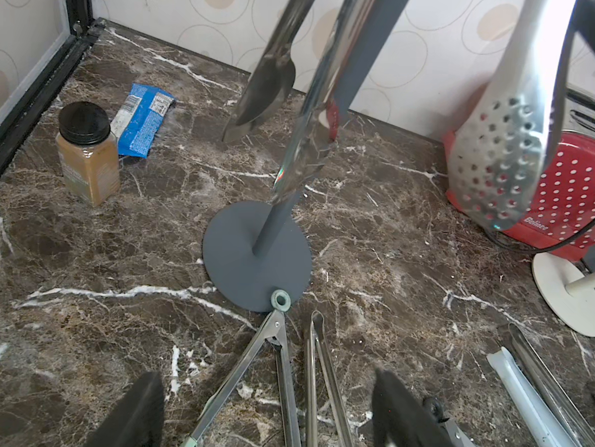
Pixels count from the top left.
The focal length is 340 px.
If a flash went off at the camera, which object would its light reach first, the spice jar or the blue wrapper?
the spice jar
Suppose we store range-from-camera for the spice jar and the blue wrapper. Which gets the minimum of the two ranges, the blue wrapper or the spice jar?
the spice jar
Would cropping away the left half of this picture keep the blue wrapper in view?
no
